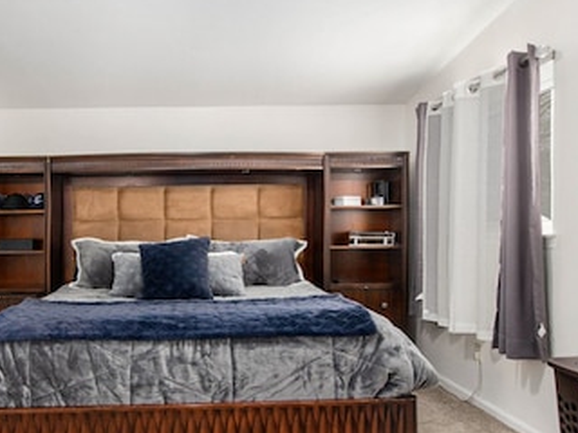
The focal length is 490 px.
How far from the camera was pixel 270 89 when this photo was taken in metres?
4.16

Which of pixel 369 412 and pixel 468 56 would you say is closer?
pixel 369 412

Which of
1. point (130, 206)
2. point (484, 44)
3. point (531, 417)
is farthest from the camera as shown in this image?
point (130, 206)

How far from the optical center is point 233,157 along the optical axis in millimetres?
4189

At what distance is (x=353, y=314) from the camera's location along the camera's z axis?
2287 millimetres

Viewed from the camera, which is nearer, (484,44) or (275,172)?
(484,44)

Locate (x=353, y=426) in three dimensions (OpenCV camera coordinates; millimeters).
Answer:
(265, 918, 2141)

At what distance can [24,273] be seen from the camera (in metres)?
3.96

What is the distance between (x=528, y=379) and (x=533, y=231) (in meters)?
0.84

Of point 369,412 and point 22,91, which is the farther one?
point 22,91

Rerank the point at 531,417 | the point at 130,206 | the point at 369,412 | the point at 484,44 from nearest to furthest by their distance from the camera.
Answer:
the point at 369,412, the point at 531,417, the point at 484,44, the point at 130,206

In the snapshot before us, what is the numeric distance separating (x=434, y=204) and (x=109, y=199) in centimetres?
263

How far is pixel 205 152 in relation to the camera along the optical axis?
14.2ft

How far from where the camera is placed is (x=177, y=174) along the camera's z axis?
434 centimetres

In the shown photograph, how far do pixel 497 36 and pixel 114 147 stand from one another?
2.96 m

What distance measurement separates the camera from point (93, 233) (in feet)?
13.5

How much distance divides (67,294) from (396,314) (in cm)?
270

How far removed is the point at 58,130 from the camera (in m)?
4.24

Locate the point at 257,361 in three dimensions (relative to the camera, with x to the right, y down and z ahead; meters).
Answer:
(-0.15, 0.64, 2.12)

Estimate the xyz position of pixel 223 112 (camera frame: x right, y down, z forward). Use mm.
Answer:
(-629, -921, 4540)

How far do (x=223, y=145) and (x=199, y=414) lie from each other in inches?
115

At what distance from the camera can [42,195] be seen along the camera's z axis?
3.88 m

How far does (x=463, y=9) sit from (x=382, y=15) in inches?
17.4
